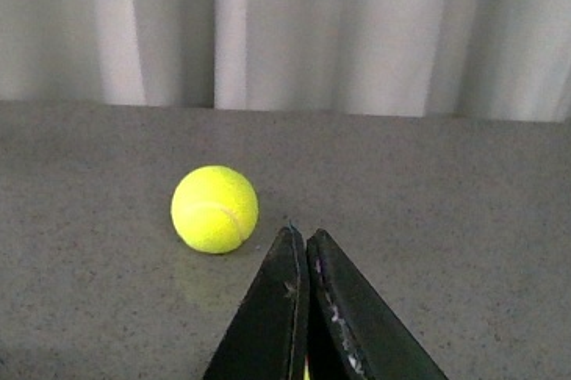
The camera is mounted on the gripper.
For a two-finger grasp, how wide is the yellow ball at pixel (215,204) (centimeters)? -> ~6.6 centimeters
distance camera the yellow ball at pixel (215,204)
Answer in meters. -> ~0.461 meters
